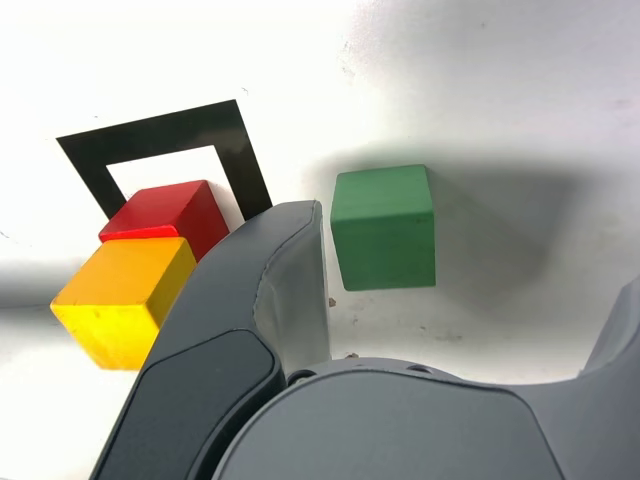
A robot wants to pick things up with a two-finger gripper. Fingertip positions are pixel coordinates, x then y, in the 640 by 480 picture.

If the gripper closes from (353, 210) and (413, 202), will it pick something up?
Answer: No

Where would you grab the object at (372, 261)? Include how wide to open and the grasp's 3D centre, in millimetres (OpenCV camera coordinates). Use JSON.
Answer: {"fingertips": [[320, 220], [454, 207]], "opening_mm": 62, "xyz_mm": [32, -12, 182]}

